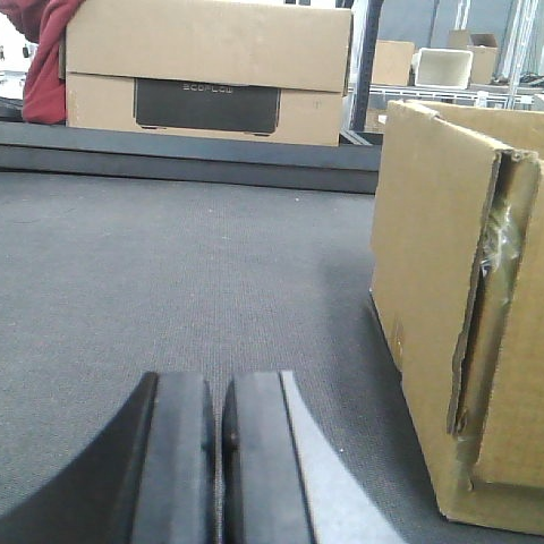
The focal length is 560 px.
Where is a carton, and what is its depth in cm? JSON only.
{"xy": [211, 68], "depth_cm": 91.9}
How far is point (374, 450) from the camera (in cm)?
34.7
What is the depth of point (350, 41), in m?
0.931
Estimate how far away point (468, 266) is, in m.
0.264
